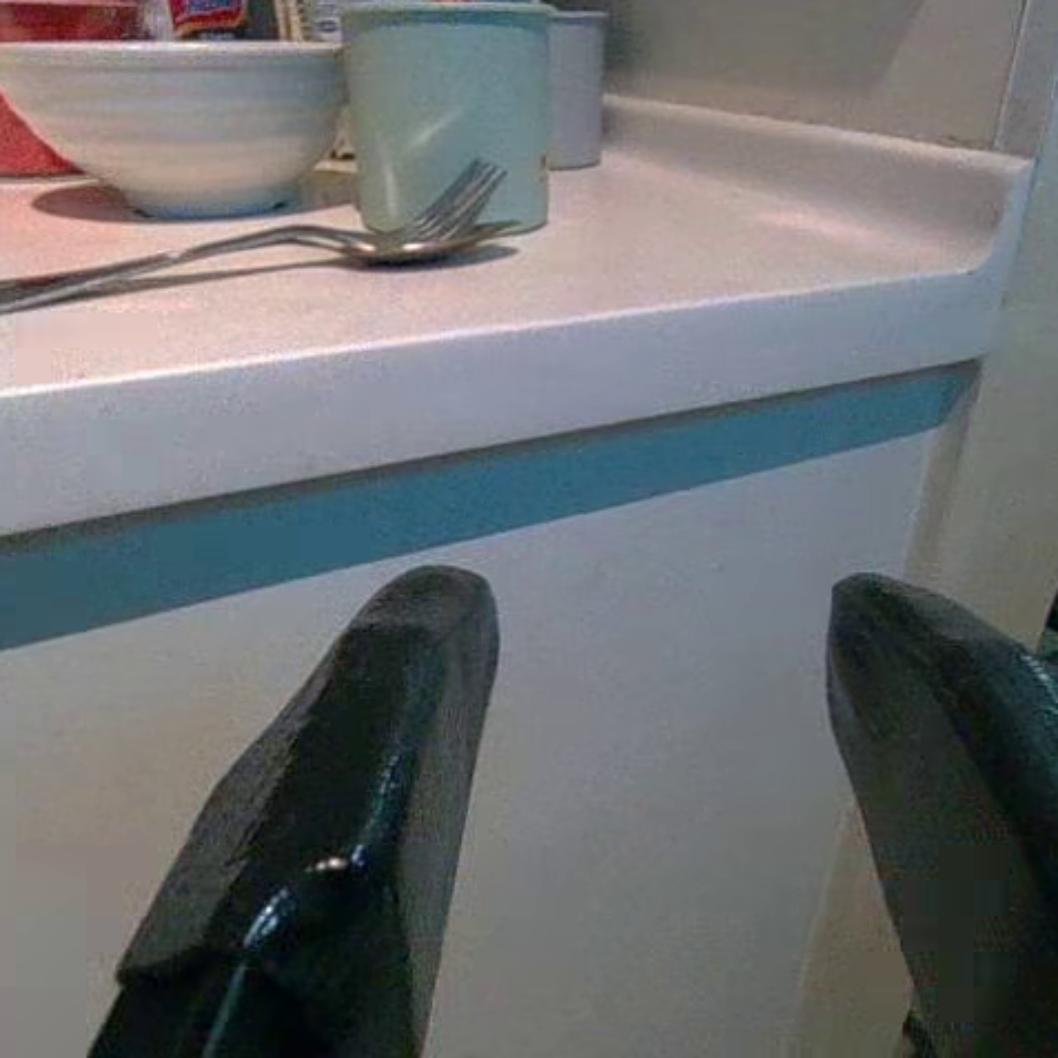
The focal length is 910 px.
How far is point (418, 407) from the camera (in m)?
0.262
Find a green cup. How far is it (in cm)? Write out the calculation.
Position in the image: (446, 80)
Edge pixels: (351, 116), (548, 116)
Span in the image = 548 - 351 = 197 px
True span: about 7.8 cm
Distance from the camera = focal length * true span / span in the image = 910 * 7.8 / 197 = 36.0 cm
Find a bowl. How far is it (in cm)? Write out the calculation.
Position in the image: (200, 127)
Edge pixels: (34, 129), (333, 129)
Span in the image = 333 - 34 = 299 px
True span: about 12.0 cm
Distance from the camera = focal length * true span / span in the image = 910 * 12.0 / 299 = 36.5 cm
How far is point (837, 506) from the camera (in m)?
0.388
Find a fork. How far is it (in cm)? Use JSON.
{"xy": [446, 227], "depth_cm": 34.1}
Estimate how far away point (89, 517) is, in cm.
23.4
